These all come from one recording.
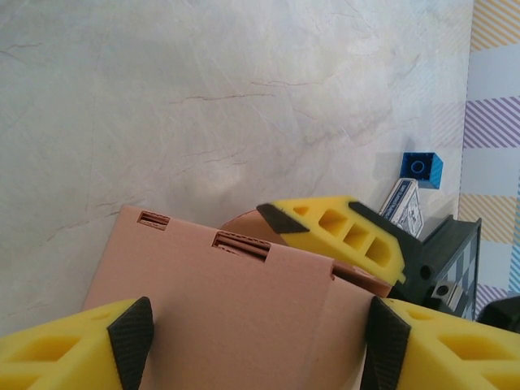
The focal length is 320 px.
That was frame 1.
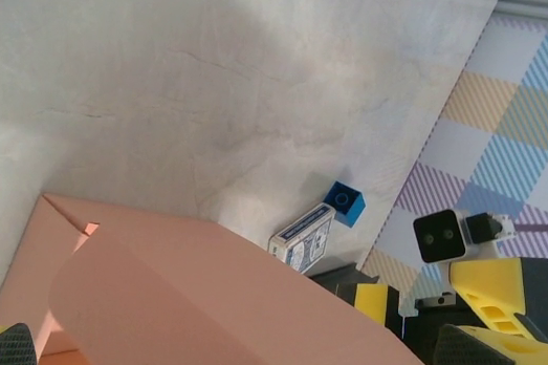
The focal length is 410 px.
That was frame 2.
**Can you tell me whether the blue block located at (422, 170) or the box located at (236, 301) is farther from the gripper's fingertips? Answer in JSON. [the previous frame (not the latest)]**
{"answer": "blue block"}

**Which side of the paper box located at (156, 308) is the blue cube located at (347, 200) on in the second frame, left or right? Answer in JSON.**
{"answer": "right"}

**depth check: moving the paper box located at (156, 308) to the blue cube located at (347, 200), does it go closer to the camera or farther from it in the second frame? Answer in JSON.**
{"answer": "farther"}

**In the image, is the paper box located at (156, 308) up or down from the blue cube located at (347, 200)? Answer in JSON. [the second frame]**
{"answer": "down"}

